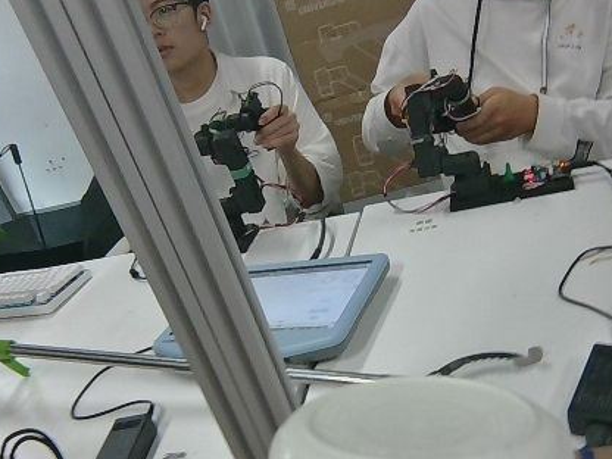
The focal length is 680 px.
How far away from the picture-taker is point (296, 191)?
1.501 meters

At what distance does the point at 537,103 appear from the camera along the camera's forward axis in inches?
49.55

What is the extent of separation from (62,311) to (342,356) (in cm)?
59.1

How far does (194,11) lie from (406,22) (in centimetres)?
44.8

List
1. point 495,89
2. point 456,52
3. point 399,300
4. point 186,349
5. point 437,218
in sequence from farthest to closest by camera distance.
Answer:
point 456,52
point 495,89
point 437,218
point 399,300
point 186,349

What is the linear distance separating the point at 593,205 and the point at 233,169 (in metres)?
0.600

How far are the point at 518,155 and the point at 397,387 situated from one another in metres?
1.216

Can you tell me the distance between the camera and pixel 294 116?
4.329 feet

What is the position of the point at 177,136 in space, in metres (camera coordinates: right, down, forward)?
(-0.079, -0.057, 0.434)

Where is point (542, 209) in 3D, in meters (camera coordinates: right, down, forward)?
(0.358, -0.031, 1.017)

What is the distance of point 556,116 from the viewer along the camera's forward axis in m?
1.270

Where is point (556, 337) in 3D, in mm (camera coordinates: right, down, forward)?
(285, 123, 753)

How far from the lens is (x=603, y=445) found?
0.581 metres

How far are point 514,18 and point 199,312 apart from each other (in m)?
1.119

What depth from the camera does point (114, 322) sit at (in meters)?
1.112

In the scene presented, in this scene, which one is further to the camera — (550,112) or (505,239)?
(550,112)

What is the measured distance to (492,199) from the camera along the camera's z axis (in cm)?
108.4

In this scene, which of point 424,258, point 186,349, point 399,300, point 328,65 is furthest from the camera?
point 328,65

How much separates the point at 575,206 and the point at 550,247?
0.376 ft

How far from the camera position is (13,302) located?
125.4 centimetres

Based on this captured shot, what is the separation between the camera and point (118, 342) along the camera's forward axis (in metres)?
1.046

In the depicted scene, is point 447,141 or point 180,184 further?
point 447,141

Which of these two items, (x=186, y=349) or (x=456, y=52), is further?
(x=456, y=52)
